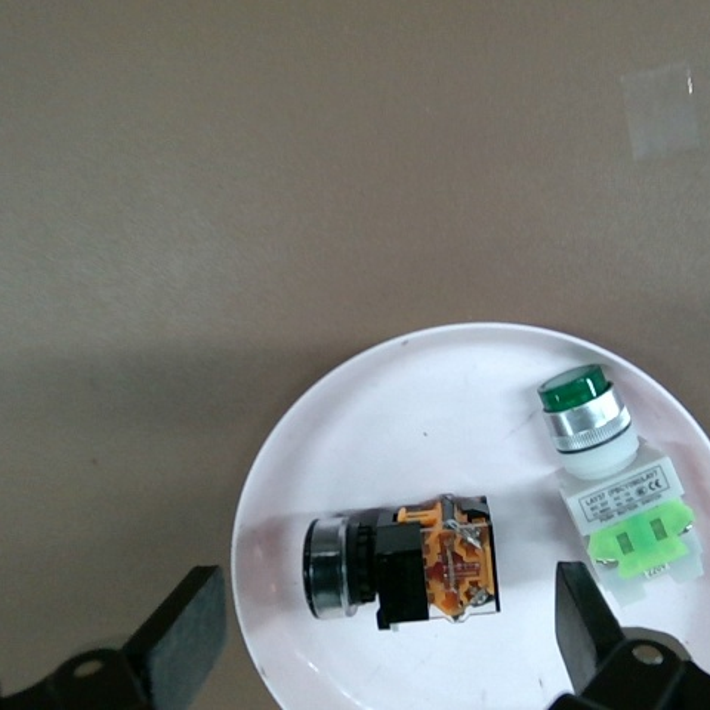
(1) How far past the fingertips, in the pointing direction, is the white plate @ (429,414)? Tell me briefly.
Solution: Around 2.2 in to go.
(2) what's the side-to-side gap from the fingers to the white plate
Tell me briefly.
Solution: Estimate: 0.4 in right.
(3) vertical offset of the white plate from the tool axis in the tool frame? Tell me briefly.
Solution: The white plate is 1.5 in up.
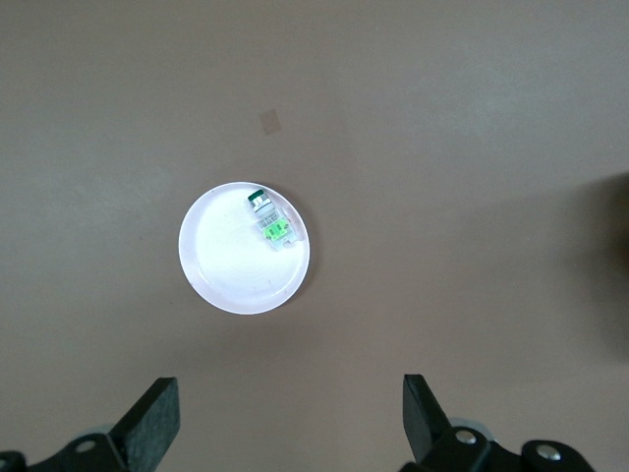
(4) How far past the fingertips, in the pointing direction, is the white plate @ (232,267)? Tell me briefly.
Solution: Around 15.1 in to go.
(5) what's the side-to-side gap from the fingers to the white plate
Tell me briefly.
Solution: Estimate: 4.4 in left.
